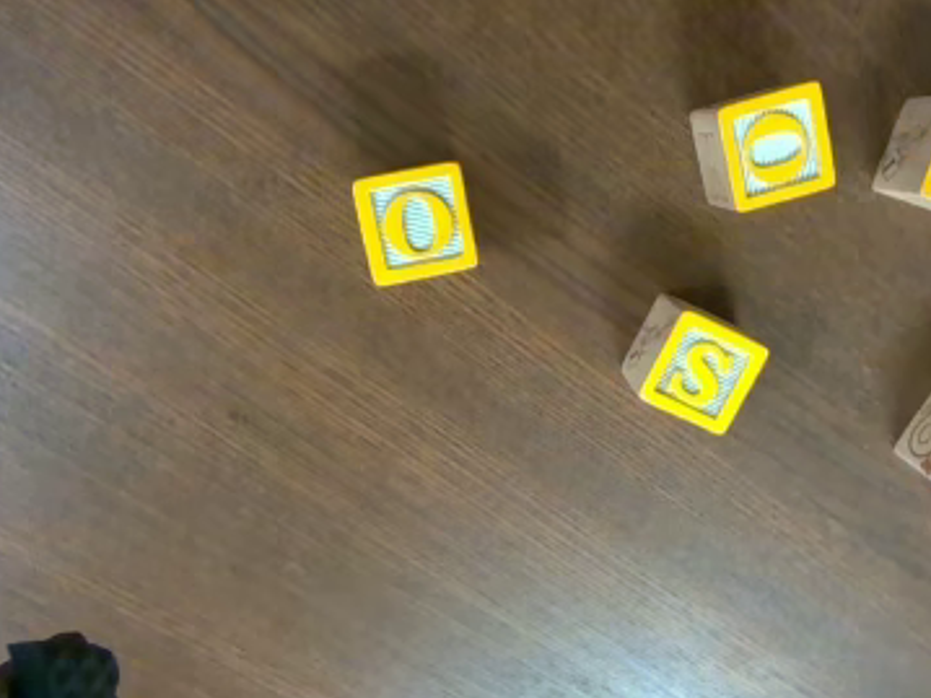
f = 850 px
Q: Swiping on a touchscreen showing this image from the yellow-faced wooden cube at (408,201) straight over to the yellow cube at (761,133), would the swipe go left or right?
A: Right.
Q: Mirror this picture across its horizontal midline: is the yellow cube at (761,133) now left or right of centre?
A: Right.
